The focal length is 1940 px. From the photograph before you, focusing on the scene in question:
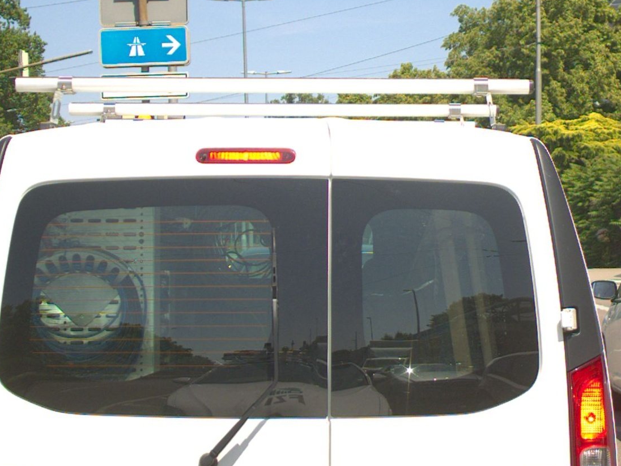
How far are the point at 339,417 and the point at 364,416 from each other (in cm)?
14

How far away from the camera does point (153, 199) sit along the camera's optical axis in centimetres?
447

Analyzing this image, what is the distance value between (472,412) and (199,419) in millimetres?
615

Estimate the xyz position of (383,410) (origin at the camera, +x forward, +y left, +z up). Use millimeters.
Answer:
(4417, -167, -403)

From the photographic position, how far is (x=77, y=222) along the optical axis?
454 cm

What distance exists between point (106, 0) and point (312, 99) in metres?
21.5

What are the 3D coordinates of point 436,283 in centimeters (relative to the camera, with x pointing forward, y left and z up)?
(494, -32, -13)

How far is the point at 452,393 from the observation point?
16.5 feet

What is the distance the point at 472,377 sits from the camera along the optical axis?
4.79 metres

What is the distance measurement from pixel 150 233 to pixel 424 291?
764 millimetres

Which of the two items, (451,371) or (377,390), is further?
(451,371)

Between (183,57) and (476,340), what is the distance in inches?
858

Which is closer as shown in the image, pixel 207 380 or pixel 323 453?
pixel 323 453

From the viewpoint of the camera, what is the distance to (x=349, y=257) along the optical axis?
4361 millimetres

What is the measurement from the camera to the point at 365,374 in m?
4.35

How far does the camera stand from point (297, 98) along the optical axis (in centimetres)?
467

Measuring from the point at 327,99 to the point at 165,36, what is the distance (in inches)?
859

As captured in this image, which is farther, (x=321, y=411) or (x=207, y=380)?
(x=207, y=380)

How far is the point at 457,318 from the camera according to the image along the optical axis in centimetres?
478

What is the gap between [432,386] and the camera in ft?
17.6

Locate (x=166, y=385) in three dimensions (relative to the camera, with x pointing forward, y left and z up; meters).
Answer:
(4.49, 0.33, -0.35)
